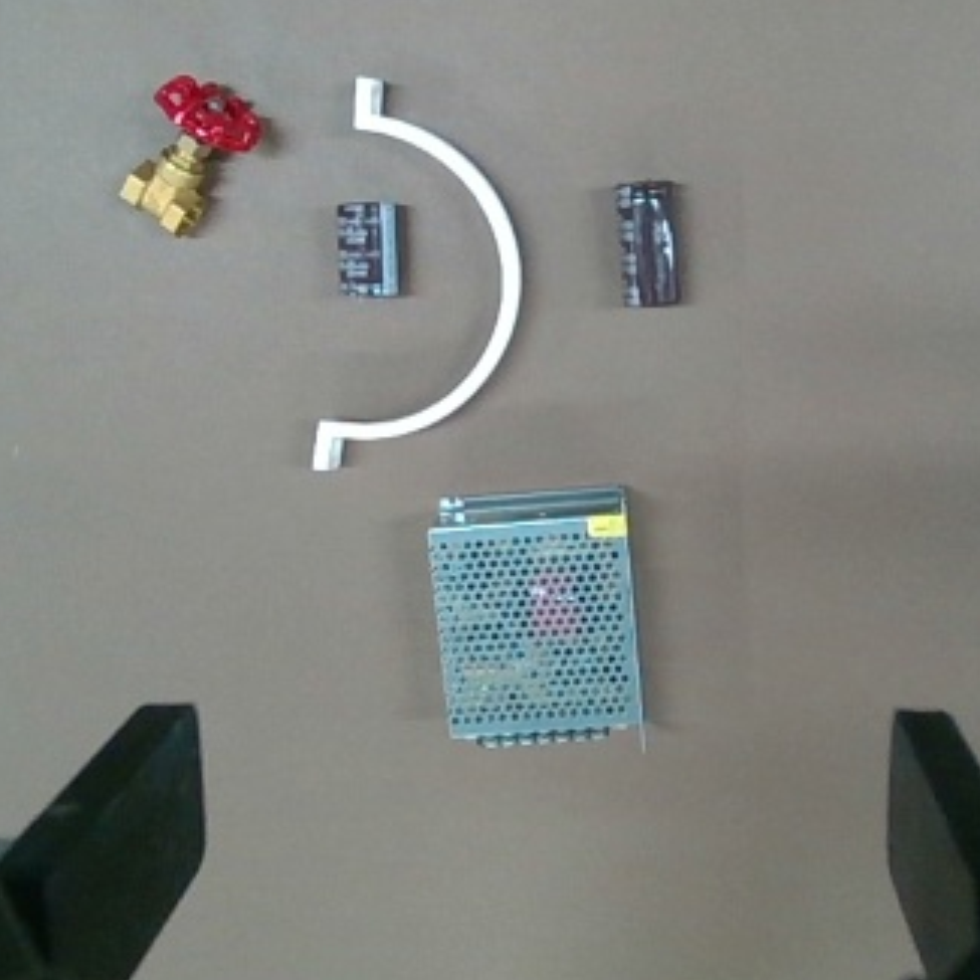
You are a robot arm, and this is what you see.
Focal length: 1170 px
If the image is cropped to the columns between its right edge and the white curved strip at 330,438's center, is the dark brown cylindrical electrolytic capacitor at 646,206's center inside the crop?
Yes.
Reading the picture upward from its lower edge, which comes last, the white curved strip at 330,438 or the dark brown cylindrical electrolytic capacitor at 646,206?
The dark brown cylindrical electrolytic capacitor.
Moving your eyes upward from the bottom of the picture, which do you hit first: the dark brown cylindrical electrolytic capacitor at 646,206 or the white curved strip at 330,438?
The white curved strip.
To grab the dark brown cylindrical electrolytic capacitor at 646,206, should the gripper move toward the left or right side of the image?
Right.
